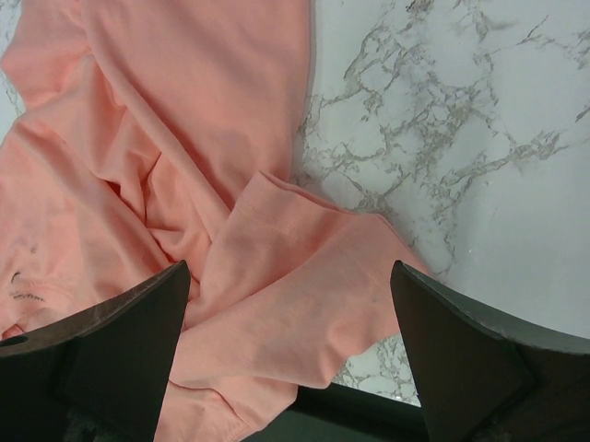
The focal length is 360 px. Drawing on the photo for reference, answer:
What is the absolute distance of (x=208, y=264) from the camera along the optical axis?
20.3cm

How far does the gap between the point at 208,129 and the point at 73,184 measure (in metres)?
0.105

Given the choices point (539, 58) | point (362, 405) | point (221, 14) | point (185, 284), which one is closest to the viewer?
point (185, 284)

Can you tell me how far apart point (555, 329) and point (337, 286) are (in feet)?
0.384

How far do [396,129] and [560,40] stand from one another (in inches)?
3.35

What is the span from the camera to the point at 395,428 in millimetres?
227

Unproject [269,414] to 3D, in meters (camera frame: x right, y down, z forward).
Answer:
(-0.016, 0.130, 0.241)

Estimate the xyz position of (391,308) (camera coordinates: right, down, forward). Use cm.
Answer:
(5.8, 5.2, 21.4)

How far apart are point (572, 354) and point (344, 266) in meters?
0.145

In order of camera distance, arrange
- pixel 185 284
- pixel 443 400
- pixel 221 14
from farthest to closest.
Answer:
pixel 221 14 > pixel 185 284 > pixel 443 400

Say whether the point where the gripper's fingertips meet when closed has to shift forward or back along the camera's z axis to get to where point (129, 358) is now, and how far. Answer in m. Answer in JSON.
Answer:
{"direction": "back", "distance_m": 0.053}

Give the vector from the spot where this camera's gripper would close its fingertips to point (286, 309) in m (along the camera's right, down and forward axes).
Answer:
(-0.002, 0.028, 0.049)

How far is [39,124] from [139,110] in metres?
0.097

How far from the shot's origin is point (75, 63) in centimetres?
23.6

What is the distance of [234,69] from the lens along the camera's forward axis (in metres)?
0.207

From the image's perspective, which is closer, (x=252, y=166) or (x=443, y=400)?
(x=443, y=400)

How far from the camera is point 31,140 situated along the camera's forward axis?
254 mm

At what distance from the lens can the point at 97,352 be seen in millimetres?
80

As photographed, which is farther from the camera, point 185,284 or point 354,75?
point 354,75

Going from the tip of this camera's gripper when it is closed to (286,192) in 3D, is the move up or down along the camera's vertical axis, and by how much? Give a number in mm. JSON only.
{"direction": "up", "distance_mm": 36}

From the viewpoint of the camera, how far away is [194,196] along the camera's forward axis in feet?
0.707

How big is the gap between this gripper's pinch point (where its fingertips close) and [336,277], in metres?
0.058

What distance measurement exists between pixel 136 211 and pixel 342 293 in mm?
148

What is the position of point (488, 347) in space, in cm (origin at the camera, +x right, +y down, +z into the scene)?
(4.2, 2.7, 7.6)

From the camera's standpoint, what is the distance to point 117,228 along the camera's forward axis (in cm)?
23.1

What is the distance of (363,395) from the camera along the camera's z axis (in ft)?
0.754

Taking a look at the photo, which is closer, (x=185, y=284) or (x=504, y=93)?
(x=185, y=284)
